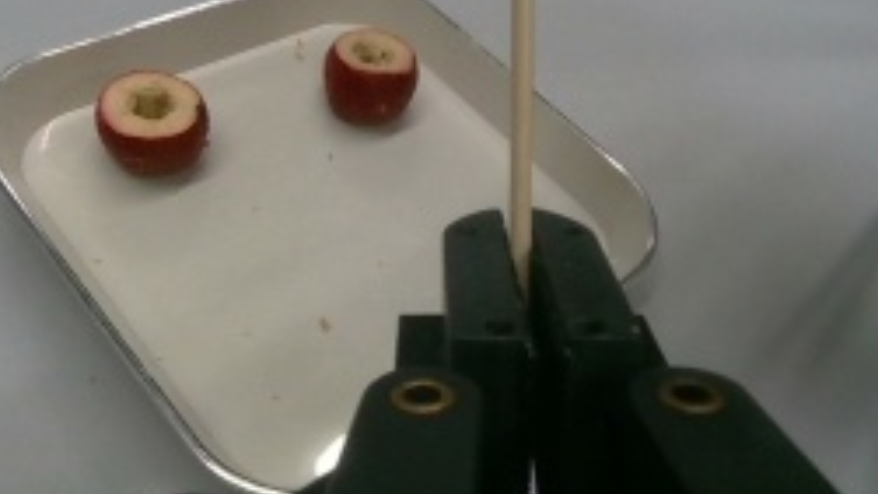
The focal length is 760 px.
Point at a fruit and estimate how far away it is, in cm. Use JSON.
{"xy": [152, 106], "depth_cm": 20.8}
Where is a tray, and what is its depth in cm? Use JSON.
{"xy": [250, 264], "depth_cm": 19.9}
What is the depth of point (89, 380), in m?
0.173
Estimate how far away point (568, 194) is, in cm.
24.5
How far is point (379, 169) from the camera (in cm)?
23.2
